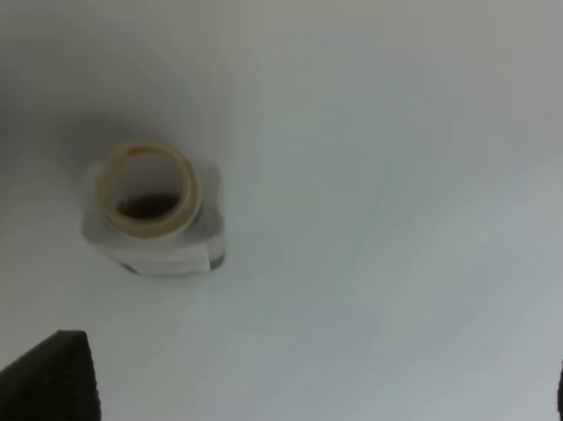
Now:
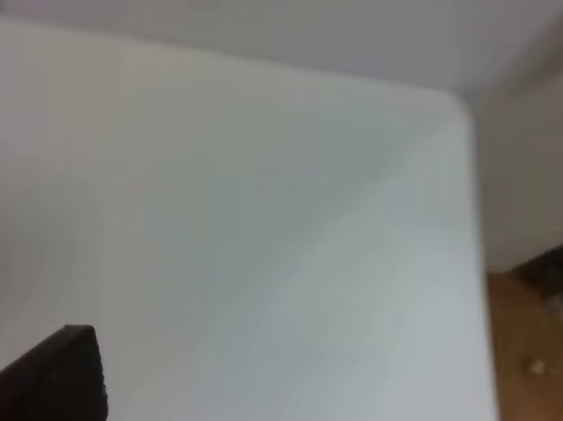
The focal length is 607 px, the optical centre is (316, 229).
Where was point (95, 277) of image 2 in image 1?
[312, 148]
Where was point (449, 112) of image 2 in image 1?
out of view
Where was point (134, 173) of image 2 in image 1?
[367, 58]
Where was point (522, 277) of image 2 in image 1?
out of view
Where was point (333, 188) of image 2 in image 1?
[558, 119]
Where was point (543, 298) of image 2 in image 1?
out of view
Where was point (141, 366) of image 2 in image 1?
[334, 240]
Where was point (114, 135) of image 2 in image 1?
[357, 17]
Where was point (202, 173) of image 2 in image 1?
[430, 73]
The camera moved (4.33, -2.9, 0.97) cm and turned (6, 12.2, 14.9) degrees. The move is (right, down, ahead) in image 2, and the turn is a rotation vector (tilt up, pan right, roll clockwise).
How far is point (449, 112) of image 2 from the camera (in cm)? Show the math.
Same point in image 1: out of view, so can't triangulate
Estimated depth ≈ 51.8 cm
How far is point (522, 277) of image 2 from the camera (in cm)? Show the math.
Same point in image 1: out of view, so can't triangulate
Estimated depth ≈ 148.9 cm
